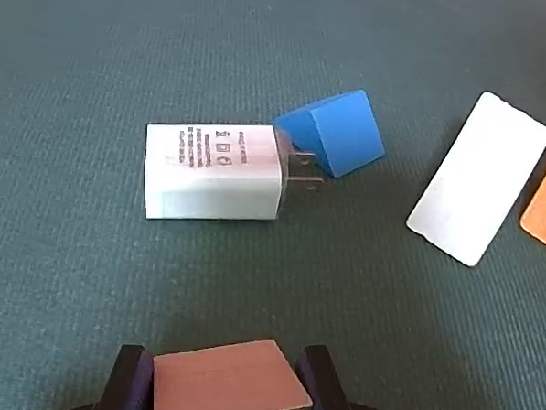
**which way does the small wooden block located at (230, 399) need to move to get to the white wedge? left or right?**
right

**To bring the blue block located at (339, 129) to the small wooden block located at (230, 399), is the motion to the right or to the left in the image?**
left

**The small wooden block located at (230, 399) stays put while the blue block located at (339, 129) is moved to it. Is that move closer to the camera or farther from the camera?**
closer

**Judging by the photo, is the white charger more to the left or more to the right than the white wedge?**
left

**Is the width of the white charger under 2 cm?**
no

